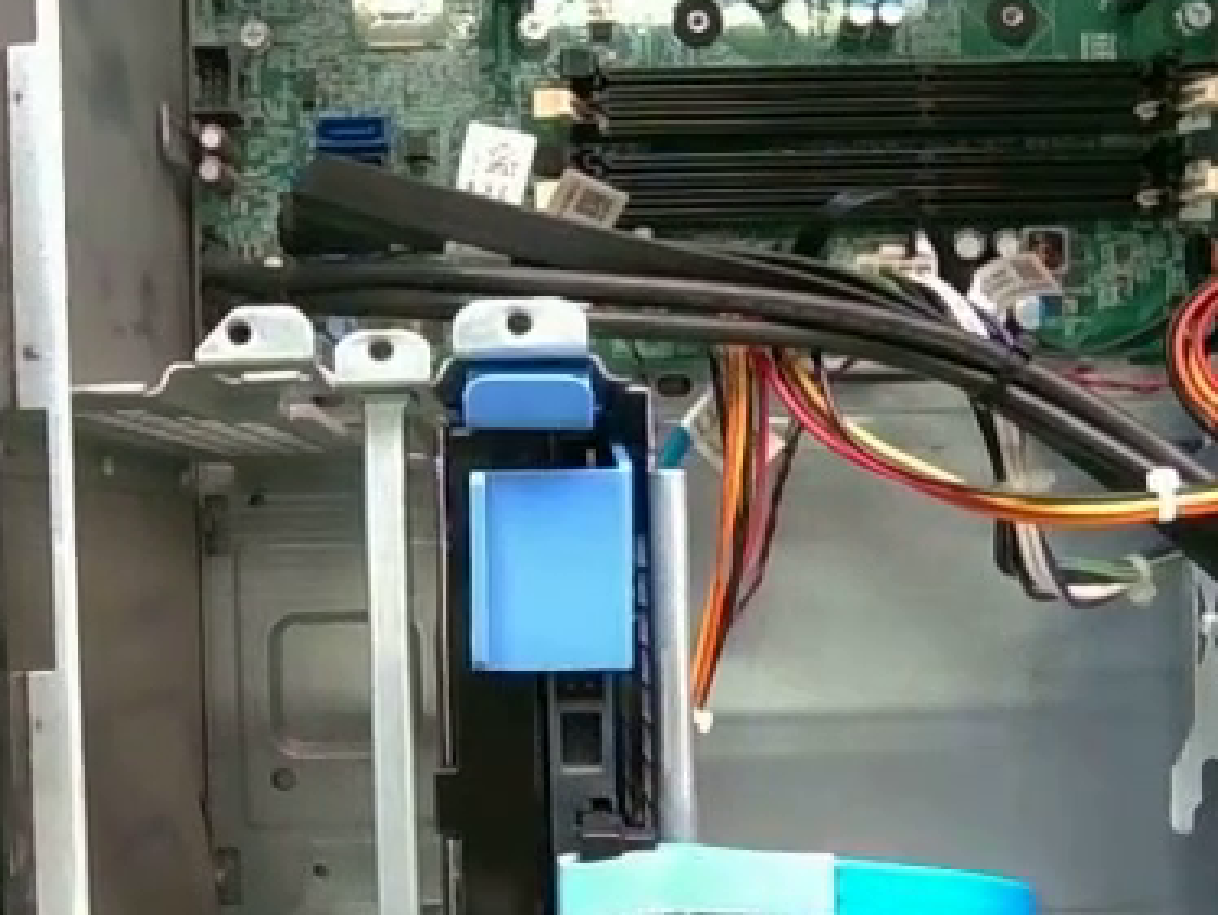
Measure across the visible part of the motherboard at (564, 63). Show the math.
True size ≈ 24.0 cm
Opposite edges: (197, 63), (1216, 63)
Apparent size = 1216 - 197 = 1019 px
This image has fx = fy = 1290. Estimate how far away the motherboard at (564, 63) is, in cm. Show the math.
Depth = focal length · true size / apparent size = 1290 · 24.0 / 1019 = 30.4 cm
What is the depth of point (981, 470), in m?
0.324
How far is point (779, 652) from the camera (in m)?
0.325
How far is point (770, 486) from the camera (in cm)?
32.6
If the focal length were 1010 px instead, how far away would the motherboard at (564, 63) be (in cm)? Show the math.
Depth = focal length · true size / apparent size = 1010 · 24.0 / 1019 = 23.8 cm
